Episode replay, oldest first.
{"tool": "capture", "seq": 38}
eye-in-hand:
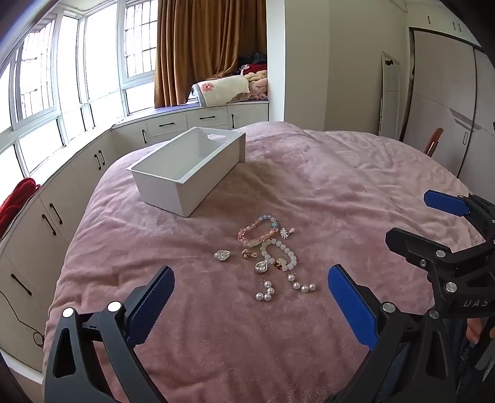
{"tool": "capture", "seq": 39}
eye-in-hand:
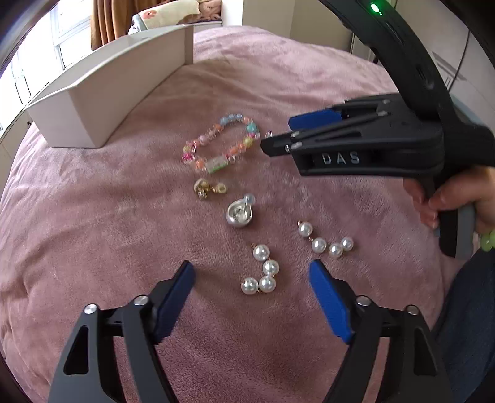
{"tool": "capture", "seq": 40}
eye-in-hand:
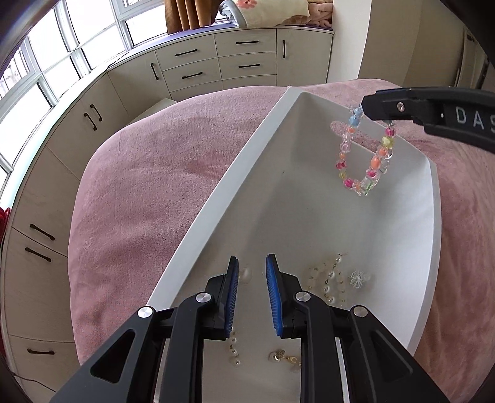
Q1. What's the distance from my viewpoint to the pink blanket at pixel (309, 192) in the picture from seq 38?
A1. around 42.5 centimetres

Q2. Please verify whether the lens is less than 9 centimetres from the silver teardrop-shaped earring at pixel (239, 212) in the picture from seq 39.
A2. no

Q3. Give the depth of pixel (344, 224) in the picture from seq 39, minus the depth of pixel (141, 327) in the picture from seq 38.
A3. 8.2 centimetres

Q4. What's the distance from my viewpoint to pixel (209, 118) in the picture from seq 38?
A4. around 143.7 centimetres

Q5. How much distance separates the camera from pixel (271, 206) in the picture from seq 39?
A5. around 15.3 centimetres

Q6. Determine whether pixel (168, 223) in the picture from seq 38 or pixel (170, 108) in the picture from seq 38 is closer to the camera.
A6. pixel (168, 223) in the picture from seq 38

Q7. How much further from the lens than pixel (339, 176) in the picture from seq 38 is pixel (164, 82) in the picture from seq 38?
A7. around 101.0 centimetres

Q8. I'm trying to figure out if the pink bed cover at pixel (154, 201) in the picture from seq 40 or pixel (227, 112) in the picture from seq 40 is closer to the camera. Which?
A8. the pink bed cover at pixel (154, 201) in the picture from seq 40

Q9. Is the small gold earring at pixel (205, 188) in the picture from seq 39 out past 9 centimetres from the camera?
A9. yes

